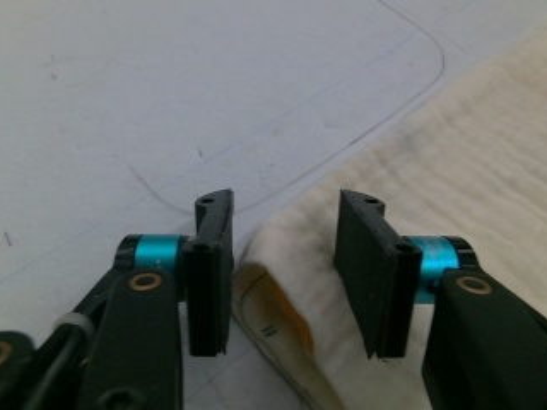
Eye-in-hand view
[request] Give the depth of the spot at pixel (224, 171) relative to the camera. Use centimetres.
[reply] ~12.7 cm
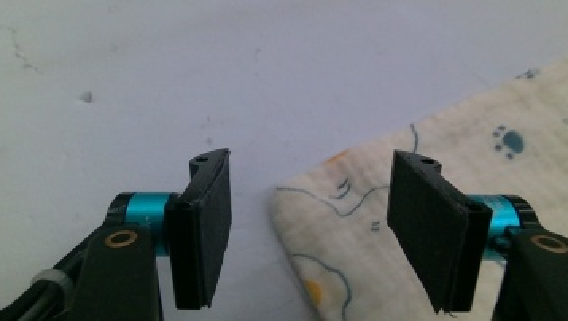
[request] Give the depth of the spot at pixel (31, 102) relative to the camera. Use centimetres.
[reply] ~14.6 cm
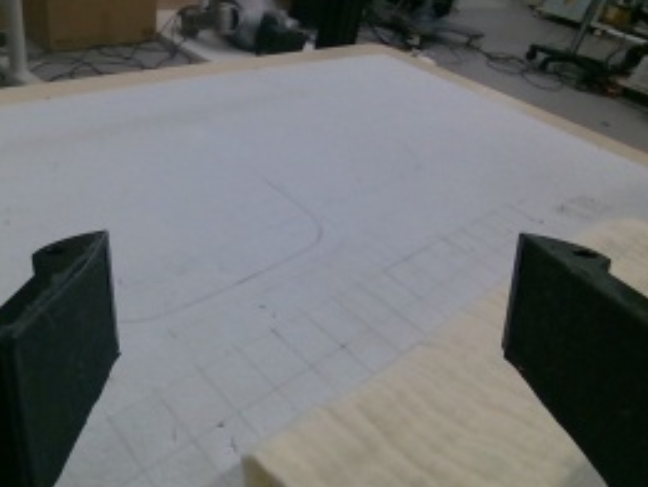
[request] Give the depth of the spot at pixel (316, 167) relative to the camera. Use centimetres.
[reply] ~36.7 cm
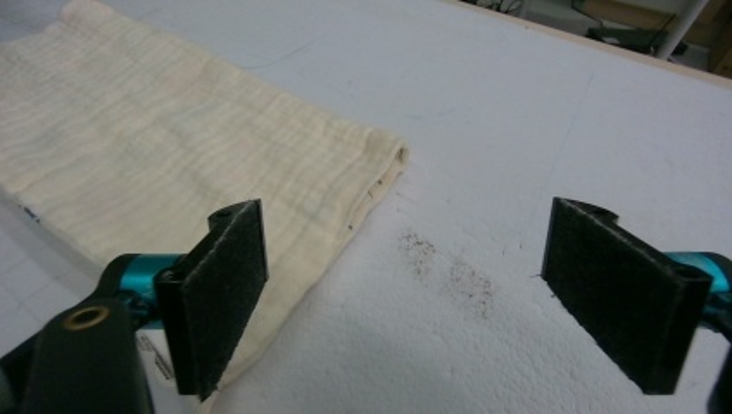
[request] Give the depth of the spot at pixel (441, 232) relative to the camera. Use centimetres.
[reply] ~18.3 cm
